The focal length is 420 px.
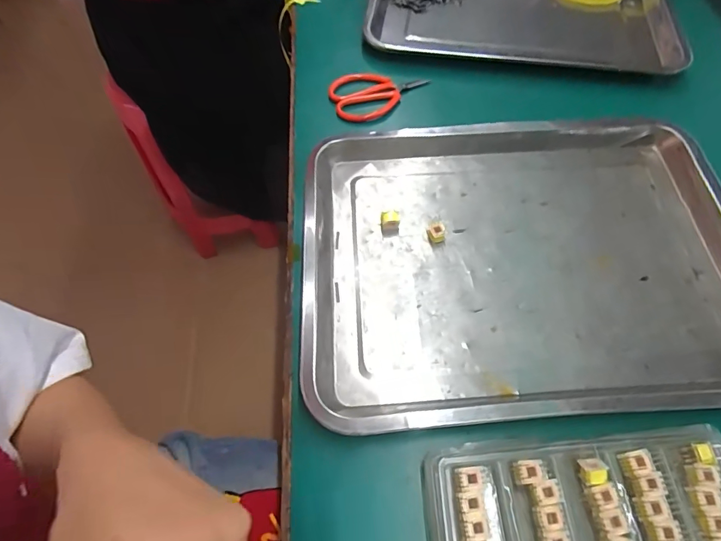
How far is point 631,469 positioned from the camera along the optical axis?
0.26 meters

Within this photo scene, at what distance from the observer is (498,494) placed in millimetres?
267

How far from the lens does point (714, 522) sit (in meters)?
0.24

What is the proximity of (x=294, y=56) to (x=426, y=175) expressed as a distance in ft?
0.81

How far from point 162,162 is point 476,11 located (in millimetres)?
764

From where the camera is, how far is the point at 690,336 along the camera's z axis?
1.076ft

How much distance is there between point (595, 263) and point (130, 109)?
913mm

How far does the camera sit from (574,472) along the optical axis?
0.28m

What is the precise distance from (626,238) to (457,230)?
0.514 ft

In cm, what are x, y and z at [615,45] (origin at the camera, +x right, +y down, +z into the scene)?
(38.0, -33.6, 59.5)

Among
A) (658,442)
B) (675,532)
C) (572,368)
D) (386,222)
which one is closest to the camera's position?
(675,532)

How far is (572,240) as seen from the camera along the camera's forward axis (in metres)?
0.38

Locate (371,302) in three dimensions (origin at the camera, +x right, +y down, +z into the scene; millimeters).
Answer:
(10, 27, 351)

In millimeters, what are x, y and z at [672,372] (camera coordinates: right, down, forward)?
(246, 81, 313)

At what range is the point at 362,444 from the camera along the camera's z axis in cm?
31.3

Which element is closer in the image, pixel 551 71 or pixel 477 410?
pixel 477 410

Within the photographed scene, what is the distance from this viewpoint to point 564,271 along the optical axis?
363mm

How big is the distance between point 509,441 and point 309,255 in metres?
0.20

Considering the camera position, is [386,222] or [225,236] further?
[225,236]

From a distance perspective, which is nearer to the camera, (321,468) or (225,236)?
(321,468)

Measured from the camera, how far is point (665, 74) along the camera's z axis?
449mm

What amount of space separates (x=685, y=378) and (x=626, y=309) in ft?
0.22

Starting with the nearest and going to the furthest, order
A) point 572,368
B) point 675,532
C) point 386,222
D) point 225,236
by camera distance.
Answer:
point 675,532 < point 572,368 < point 386,222 < point 225,236
